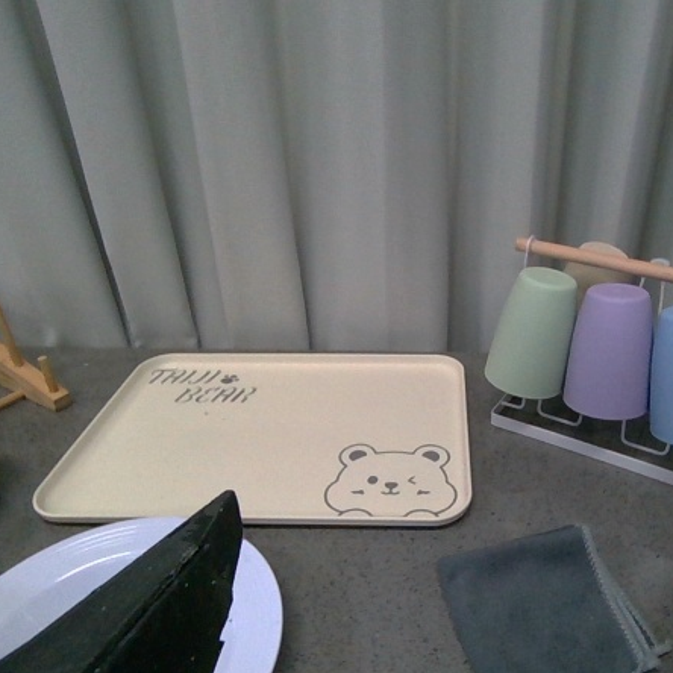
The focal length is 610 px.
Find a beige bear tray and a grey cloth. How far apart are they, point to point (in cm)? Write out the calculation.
Beige bear tray: pixel (322, 438), depth ≈ 60.7 cm
Grey cloth: pixel (550, 632), depth ≈ 40.7 cm
Offset in the image plane ≈ 21.9 cm
Depth offset = 60.7 − 40.7 = 20.0 cm
Straight-line distance = √(offset in the image plane² + depth offset²) = √(21.9² + 20.0²) = 29.7 cm
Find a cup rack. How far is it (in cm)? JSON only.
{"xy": [625, 446], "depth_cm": 58.5}
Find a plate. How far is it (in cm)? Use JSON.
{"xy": [44, 584], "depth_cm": 41.8}
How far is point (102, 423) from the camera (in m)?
0.623
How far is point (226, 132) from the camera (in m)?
0.619
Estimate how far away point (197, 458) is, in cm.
58.0
